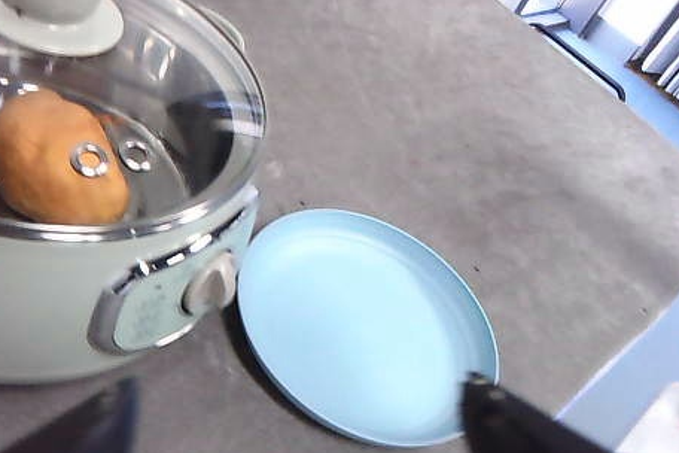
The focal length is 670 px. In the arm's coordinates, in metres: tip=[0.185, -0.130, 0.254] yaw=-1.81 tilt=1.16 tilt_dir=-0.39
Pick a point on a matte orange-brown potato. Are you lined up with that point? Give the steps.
Matte orange-brown potato: at (54, 160)
Where the gripper would land, going straight down: below the picture
Error right in the picture: about -0.088 m
Error up in the picture: about 0.212 m
Picture right, in the arm's axes = (cos(yaw), sin(yaw)) = (cos(-1.81), sin(-1.81)) = (-0.237, -0.972)
Picture up, in the arm's axes = (-sin(yaw), cos(yaw)) = (0.972, -0.237)
Move = error right * picture right + error up * picture up = -0.088 * (-0.237, -0.972) + 0.212 * (0.972, -0.237) = (0.227, 0.035) m
Target = tip + move = (0.185, -0.130) + (0.227, 0.035) = (0.412, -0.095) m
Length of the move = sqrt(0.227^2 + 0.035^2) = 0.230 m
Lined up (within 0.02 m)? 0.230 >= 0.02, so no
